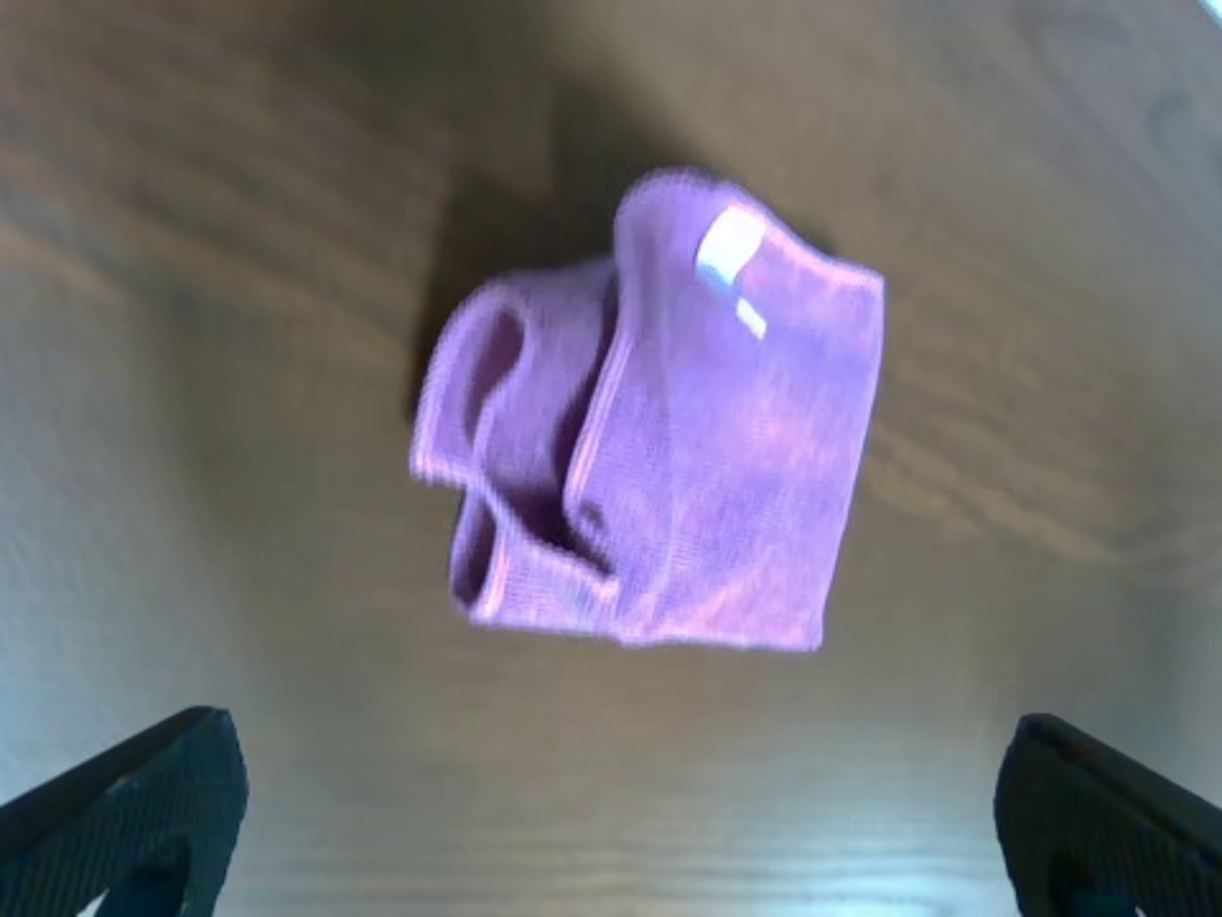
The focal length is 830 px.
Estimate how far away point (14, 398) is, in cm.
18.8
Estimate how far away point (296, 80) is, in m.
0.216
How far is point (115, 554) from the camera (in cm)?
20.1
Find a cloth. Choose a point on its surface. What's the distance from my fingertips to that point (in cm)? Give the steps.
Where the fingertips would meet: pixel (604, 753), depth ≈ 9.5 cm
Cloth: pixel (647, 396), depth ≈ 21.3 cm
Forward = object depth - fingertip depth = 21.3 - 9.5 = 11.8 cm
Right of the fingertips ≈ 1.0 cm
Down from the fingertips ≈ -5.0 cm
Distance = sqrt(forward^2 + right^2 + down^2) = sqrt(11.8^2 + 1.0^2 + (-5.0)^2) = 12.9 cm
